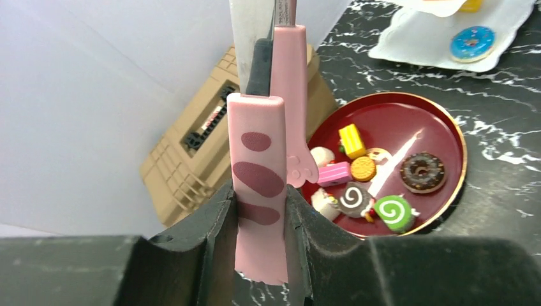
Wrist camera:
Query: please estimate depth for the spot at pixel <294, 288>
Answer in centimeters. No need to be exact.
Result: 9 centimeters.
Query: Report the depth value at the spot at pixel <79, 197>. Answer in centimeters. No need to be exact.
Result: 61 centimeters.
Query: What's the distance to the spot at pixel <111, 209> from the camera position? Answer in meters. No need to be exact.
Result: 0.67 meters.
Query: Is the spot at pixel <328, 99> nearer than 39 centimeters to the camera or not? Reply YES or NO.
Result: NO.
